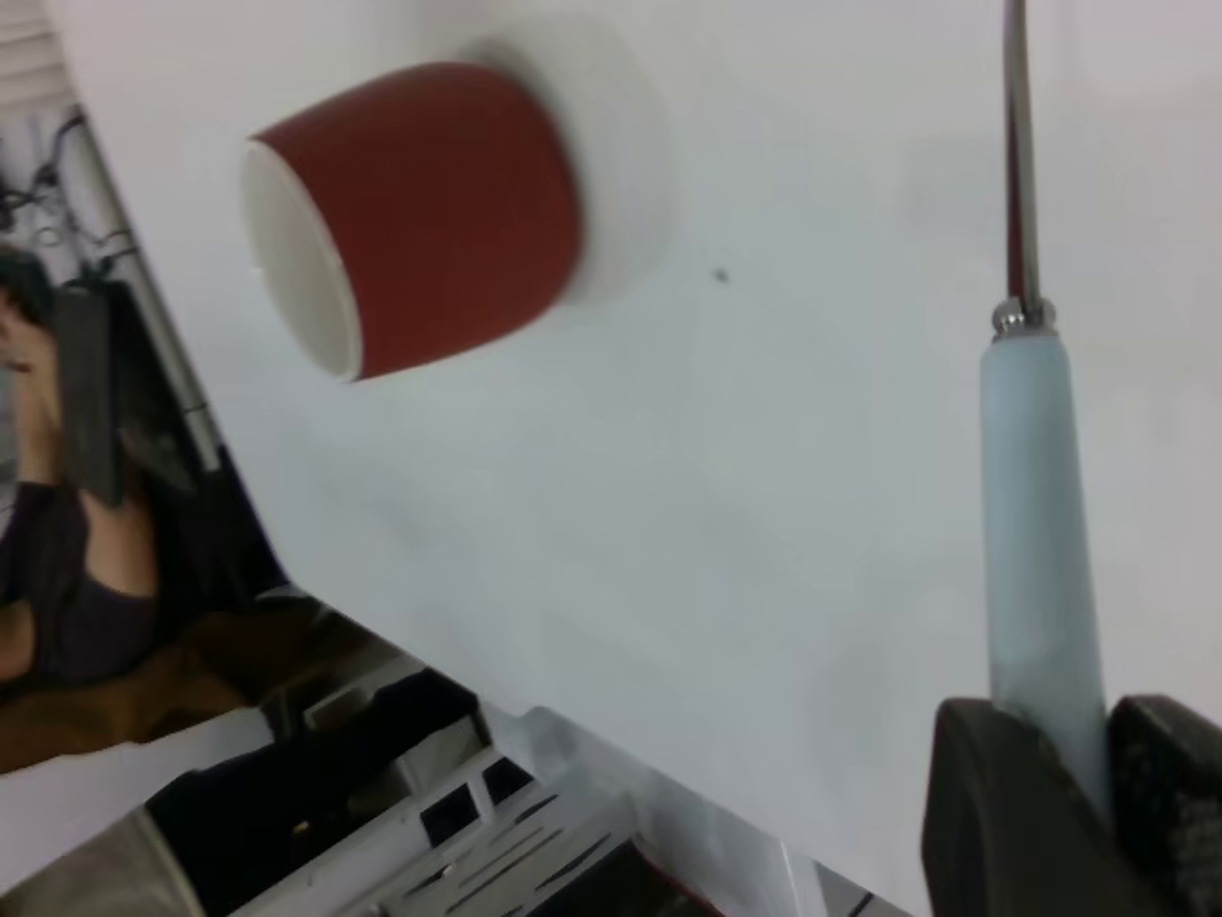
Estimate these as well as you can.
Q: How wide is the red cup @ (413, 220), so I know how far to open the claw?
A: 10.9 cm
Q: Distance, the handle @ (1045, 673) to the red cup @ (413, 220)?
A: 26.3 cm
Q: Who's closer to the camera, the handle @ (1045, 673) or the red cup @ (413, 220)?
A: The handle
